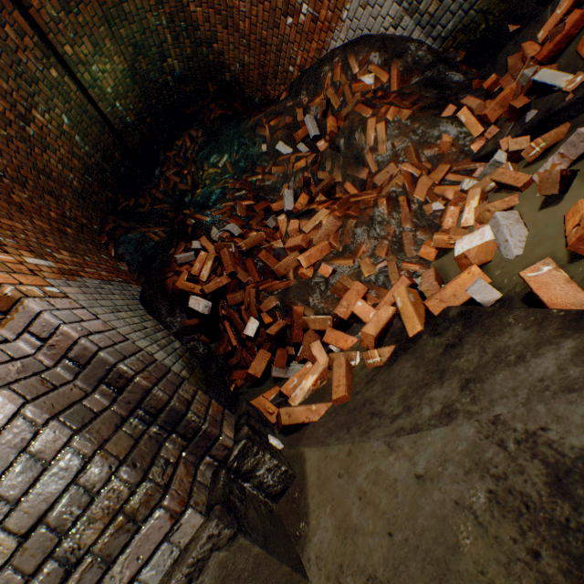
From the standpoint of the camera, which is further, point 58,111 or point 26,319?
point 58,111

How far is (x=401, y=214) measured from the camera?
2584 mm

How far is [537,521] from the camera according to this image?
66cm

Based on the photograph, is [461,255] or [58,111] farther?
[58,111]

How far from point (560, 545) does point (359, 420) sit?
0.76 m

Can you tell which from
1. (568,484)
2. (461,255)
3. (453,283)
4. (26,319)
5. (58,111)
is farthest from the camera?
(58,111)

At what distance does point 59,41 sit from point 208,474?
5258mm

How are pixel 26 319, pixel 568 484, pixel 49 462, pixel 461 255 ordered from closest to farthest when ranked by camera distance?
pixel 568 484, pixel 49 462, pixel 26 319, pixel 461 255

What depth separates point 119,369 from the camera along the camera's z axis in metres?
1.28

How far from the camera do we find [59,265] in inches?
110

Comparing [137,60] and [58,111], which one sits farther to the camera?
[137,60]

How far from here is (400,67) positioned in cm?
362

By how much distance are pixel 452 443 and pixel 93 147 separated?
21.7 ft

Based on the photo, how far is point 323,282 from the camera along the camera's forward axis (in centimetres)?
252

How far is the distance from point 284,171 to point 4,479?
423 centimetres

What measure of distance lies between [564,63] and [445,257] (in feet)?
5.73

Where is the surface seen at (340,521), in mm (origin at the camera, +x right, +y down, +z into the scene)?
(176, 829, 1055)

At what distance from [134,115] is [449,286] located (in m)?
6.52

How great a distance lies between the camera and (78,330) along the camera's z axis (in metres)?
1.30

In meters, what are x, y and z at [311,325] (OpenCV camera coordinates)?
(0.16, 0.28, 2.43)

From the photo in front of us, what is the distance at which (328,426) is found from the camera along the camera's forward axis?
142 centimetres

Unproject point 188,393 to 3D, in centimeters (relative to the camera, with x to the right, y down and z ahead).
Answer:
(-54, 53, 151)

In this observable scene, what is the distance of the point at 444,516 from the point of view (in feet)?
2.70
